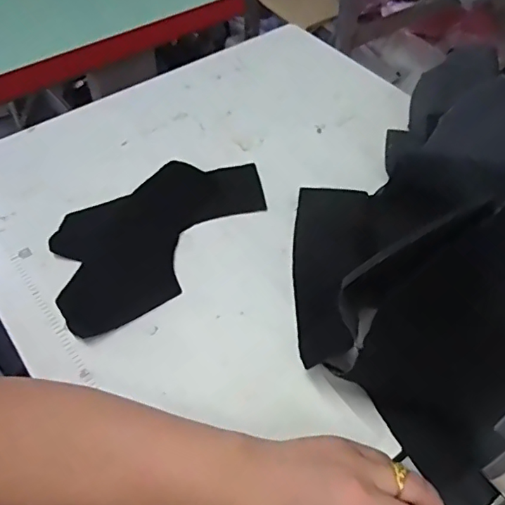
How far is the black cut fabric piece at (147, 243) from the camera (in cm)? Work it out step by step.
Endpoints: (56, 299), (264, 193)
Physical size ≈ 23.2 cm
Apparent size = √((264 − 56)² + (299 − 193)²) = 233 px
Focal length ≈ 510 px
Depth = focal length × physical size ÷ apparent size = 510 × 23.2 ÷ 233 = 50.8 cm
